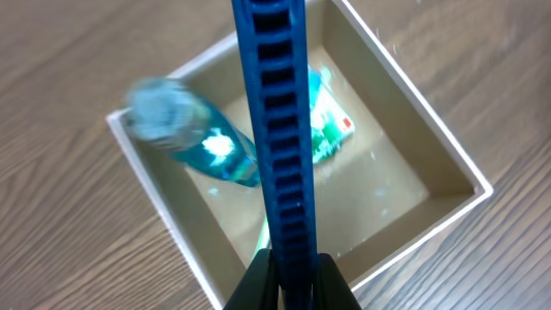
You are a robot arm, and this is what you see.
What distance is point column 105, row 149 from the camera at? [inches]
13.6 in, roughly.

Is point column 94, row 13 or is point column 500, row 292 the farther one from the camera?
I think point column 94, row 13.

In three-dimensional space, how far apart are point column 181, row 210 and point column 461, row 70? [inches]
Just about 11.4 in.

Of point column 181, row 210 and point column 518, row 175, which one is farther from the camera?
Point column 518, row 175.

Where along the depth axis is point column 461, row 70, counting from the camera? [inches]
It's roughly 12.5 in from the lens.

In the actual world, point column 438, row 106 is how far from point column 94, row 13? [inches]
Roughly 14.7 in.

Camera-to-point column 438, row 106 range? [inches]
Close to 12.4 in.

